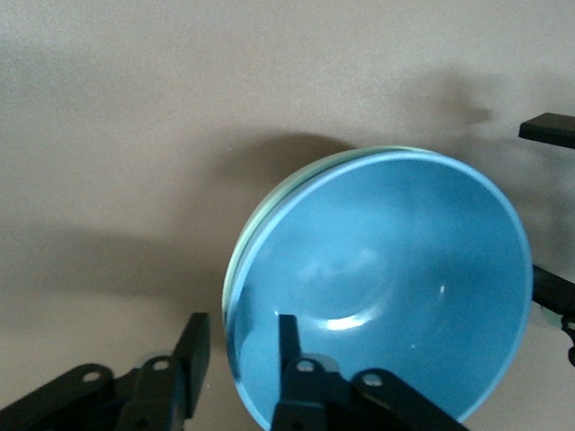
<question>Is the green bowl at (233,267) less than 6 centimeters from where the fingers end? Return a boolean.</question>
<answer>true</answer>
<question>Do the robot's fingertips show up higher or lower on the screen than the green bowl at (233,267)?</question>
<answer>lower</answer>
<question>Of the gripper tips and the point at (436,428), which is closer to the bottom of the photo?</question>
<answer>the point at (436,428)</answer>
